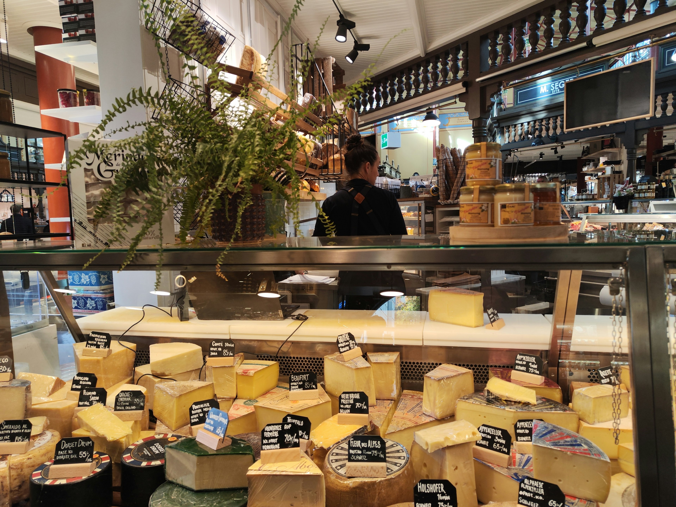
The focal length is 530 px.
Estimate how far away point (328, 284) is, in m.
1.940
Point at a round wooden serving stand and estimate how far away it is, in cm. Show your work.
Location: (507, 234)
Opposite edges: (448, 234), (567, 234)
Size in pixels = 567 - 448 = 119 px
True size ≈ 28.2 cm
Distance from the camera = focal length * true size / size in pixels = 530 * 28.2 / 119 = 125.6 cm
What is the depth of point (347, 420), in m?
1.459
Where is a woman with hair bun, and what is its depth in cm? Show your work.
Location: (362, 197)
Opposite edges: (356, 134), (364, 235)
Size in pixels = sqrt((364 - 356)^2 + (235 - 134)^2) = 101 px
True size ≈ 55.8 cm
Distance from the camera = focal length * true size / size in pixels = 530 * 55.8 / 101 = 292.8 cm
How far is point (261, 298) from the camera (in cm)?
183.8
